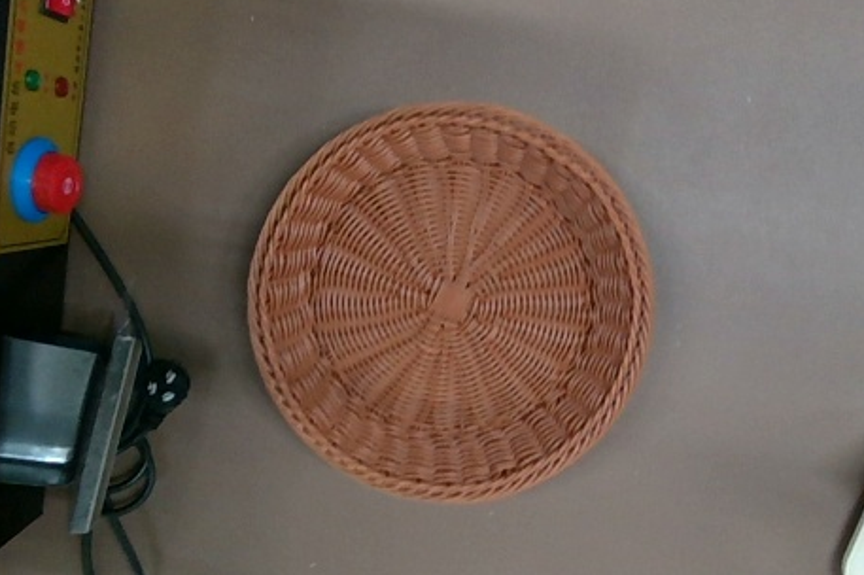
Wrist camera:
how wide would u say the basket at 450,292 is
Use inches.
Around 11.4 inches.
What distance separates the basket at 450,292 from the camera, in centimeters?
Around 56.3 centimeters.
